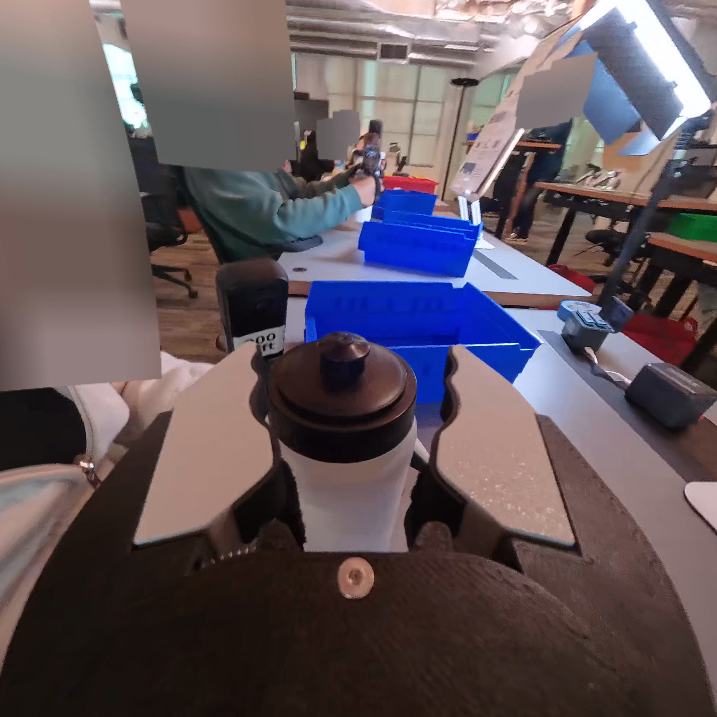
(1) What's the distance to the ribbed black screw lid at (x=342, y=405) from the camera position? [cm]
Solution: about 11.4 cm
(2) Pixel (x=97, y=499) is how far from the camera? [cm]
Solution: about 6.4 cm
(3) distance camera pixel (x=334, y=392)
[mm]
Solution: about 119 mm
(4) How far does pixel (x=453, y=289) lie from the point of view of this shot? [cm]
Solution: about 55.9 cm
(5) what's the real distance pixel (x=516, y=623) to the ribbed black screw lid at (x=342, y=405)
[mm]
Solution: about 78 mm
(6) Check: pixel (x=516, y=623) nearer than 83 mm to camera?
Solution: yep
